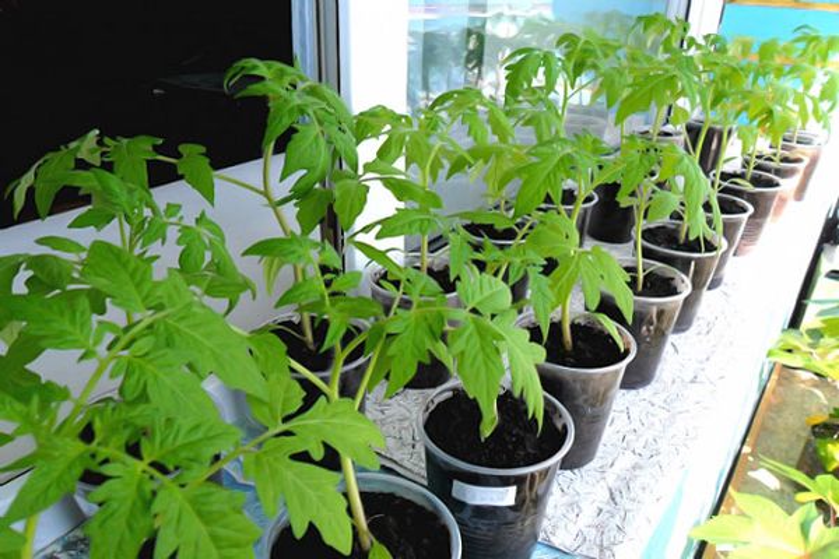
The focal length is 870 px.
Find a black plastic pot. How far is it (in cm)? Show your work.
Location: (585, 393)
Edges: (583, 315), (585, 464)
Span in pixels = √((585 - 583)² + (464 - 315)²) = 149 px
True span ≈ 11.2 cm
Distance = focal length × true span / span in pixels = 870 × 11.2 / 149 = 65.4 cm
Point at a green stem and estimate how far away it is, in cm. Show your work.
Location: (285, 232)
Edges: (266, 146), (312, 350)
Span in pixels = √((312 - 266)² + (350 - 146)²) = 209 px
True span ≈ 14.6 cm
Distance = focal length × true span / span in pixels = 870 × 14.6 / 209 = 60.8 cm
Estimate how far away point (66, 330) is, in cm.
38.7
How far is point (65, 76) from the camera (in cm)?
58.5
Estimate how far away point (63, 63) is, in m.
0.58
